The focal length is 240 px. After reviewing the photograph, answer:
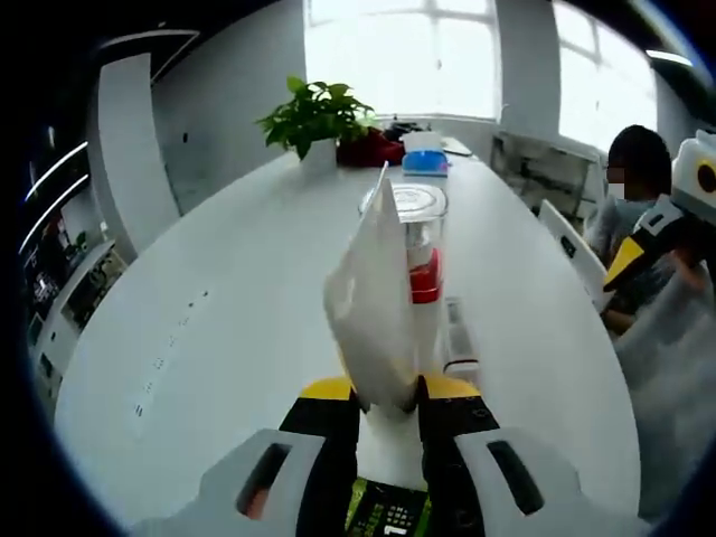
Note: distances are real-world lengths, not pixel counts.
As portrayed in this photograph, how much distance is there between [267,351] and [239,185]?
0.935 metres

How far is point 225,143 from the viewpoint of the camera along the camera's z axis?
1811 millimetres

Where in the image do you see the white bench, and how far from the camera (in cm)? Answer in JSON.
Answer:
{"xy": [224, 336], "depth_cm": 24.8}

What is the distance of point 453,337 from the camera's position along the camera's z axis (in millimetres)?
200

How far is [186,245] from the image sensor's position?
0.469 meters

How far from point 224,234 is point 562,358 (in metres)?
0.671

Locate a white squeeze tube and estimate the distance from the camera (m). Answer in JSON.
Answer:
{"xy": [375, 307], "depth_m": 0.068}

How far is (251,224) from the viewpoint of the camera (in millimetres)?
497

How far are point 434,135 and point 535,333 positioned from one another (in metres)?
0.606

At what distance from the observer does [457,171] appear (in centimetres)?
68.3

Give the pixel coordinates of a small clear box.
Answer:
(455, 336)

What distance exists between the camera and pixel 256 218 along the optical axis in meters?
0.519

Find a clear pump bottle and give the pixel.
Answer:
[422,248]

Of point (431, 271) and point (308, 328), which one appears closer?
point (431, 271)

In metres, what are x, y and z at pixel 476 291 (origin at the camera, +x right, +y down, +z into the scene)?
(0.120, 0.020, 0.280)

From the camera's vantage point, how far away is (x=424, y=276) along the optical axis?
112 millimetres

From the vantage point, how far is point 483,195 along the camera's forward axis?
51.9 cm

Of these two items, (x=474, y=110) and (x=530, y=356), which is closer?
(x=530, y=356)

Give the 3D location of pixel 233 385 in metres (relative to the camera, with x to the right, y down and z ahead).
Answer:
(-0.157, 0.117, 0.196)

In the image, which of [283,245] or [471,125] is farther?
[471,125]

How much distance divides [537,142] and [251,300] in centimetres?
213.1
